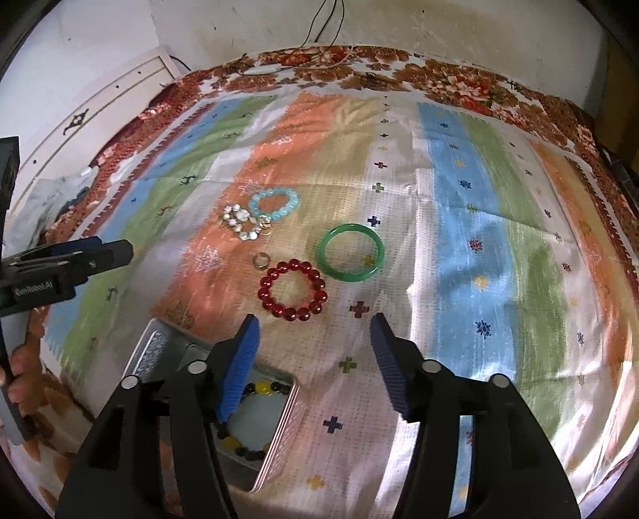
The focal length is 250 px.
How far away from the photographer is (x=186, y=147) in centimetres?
47.5

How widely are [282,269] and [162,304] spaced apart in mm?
159

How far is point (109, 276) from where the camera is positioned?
0.930 feet

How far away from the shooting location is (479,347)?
0.202m

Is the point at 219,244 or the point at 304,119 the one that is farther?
the point at 304,119

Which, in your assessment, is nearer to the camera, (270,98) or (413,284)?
(413,284)

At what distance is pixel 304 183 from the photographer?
13.75 inches

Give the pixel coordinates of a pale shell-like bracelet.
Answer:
(240, 222)

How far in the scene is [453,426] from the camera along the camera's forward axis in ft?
0.159

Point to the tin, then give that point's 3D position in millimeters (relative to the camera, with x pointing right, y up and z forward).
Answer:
(284, 415), at (-22, -96, 131)

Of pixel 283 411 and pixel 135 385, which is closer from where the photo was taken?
pixel 135 385

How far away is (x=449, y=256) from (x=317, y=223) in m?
0.169

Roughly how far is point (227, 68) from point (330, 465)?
4.097 ft

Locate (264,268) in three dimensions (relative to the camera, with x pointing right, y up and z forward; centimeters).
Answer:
(-6.2, -0.7, 27.6)

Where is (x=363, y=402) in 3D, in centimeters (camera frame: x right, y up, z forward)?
(3.9, -12.2, 18.5)

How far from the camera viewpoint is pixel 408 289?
0.245 m

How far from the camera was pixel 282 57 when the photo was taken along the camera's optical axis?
73.0 cm

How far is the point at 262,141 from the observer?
1.425 feet

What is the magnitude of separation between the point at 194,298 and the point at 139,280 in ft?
0.342
